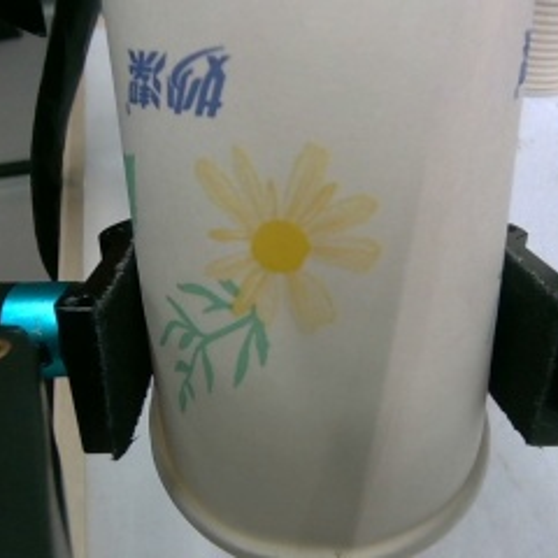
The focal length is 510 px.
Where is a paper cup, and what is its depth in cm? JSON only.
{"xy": [319, 112], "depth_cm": 6.0}
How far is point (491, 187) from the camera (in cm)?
7.0
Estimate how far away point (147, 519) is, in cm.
16.8
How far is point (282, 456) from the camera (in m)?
0.078
